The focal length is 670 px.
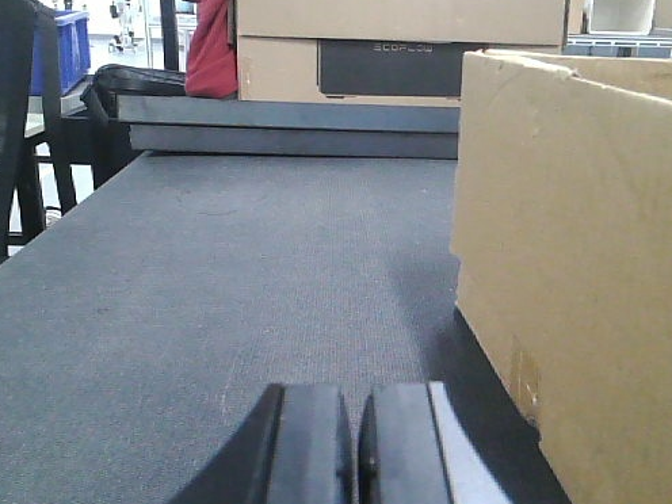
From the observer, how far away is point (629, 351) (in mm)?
248

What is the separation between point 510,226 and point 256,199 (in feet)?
1.477

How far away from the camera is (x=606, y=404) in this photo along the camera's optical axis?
27.2cm

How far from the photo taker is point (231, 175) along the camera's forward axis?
34.26 inches

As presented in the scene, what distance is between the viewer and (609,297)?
0.263 meters

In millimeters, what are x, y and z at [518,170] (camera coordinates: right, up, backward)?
(96, 43, -354)

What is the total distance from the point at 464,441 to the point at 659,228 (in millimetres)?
166

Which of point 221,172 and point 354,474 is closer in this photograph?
point 354,474

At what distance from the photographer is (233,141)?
0.961 meters

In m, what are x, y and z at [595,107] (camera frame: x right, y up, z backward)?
(0.103, 0.057, -0.266)

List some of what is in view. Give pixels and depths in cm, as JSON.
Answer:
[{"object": "red cloth", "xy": [203, 8], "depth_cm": 92.6}, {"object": "carton", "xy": [603, 279], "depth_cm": 26.6}]

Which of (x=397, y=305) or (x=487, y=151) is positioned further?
(x=397, y=305)

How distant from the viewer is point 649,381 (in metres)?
0.236

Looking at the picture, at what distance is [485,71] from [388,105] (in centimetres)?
56.6

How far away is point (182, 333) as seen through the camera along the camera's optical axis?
476 mm

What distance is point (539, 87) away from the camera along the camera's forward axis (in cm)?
32.2

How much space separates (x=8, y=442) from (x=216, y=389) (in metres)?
0.113

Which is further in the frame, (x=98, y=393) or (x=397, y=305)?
(x=397, y=305)
